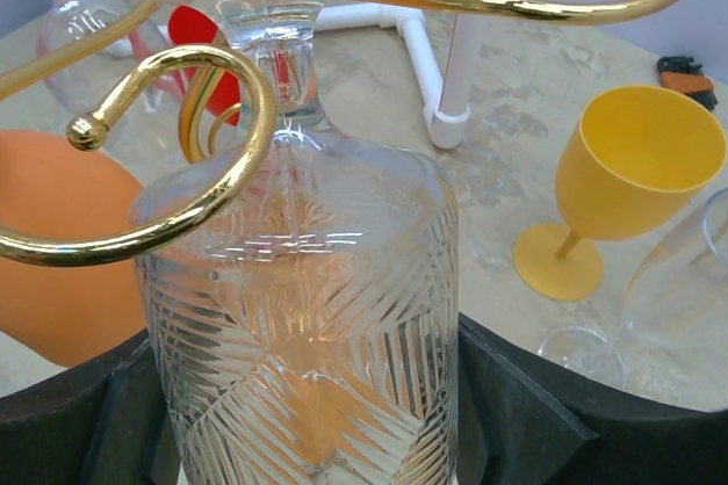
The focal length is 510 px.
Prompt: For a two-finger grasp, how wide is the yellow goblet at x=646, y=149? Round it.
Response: 7 centimetres

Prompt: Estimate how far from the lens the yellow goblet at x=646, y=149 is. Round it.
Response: 34 centimetres

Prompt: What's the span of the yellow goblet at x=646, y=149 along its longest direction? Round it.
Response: 18 centimetres

